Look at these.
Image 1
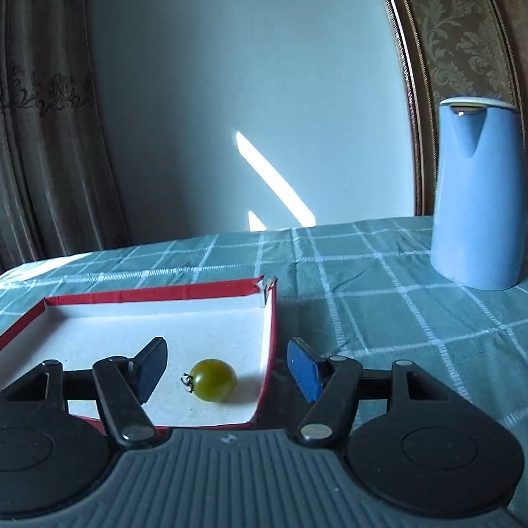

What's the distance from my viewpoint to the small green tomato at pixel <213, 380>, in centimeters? 20.6cm.
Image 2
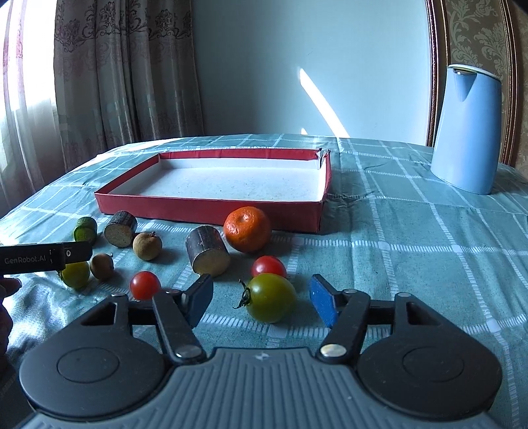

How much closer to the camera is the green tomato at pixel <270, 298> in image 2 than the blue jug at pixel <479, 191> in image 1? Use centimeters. 9.7cm.
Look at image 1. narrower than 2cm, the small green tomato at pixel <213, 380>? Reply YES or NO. NO.
